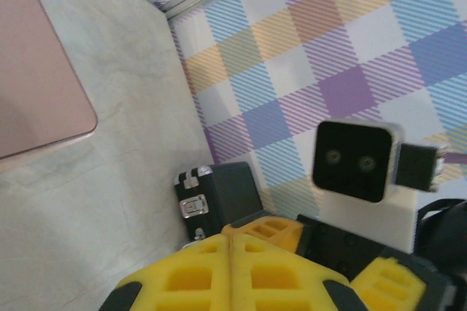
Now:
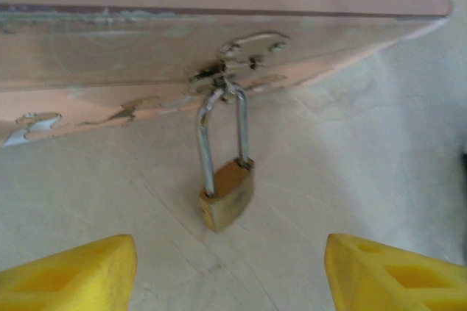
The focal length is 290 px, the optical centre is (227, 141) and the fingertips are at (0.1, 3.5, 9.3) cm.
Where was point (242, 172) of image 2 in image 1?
out of view
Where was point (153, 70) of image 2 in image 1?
out of view
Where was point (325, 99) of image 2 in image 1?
[42, 173]
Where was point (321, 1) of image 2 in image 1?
out of view
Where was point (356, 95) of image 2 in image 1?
[75, 163]
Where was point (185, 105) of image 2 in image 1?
out of view
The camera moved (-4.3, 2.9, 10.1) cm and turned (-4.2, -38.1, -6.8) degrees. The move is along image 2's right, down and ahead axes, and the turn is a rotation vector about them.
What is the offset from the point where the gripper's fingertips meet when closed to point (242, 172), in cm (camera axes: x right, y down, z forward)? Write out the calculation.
Same point in image 1: out of view, so can't triangulate
Depth ~ 12.9 cm
Right of the camera = (x - centre x) * depth / focal length = (242 - 227) * 12.9 / 290 = 0.7 cm
Down from the camera = (y - centre y) * depth / focal length = (172 - 141) * 12.9 / 290 = 1.4 cm
From the fingertips = (right, down, depth) - fingertips = (0.7, 1.4, 12.9) - (0.1, 3.5, 9.3) = (0.6, -2.1, 3.6) cm
Is that point where the fingertips would close? no
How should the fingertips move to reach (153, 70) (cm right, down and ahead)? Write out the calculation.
Same point in image 1: out of view, so can't triangulate
Depth ~ 7.6 cm
Right of the camera = (x - centre x) * depth / focal length = (153 - 227) * 7.6 / 290 = -1.9 cm
Down from the camera = (y - centre y) * depth / focal length = (70 - 141) * 7.6 / 290 = -1.9 cm
From the fingertips = (right, down, depth) - fingertips = (-1.9, -1.9, 7.6) - (0.1, 3.5, 9.3) = (-2.0, -5.4, -1.7) cm
Is that point where the fingertips would close? no
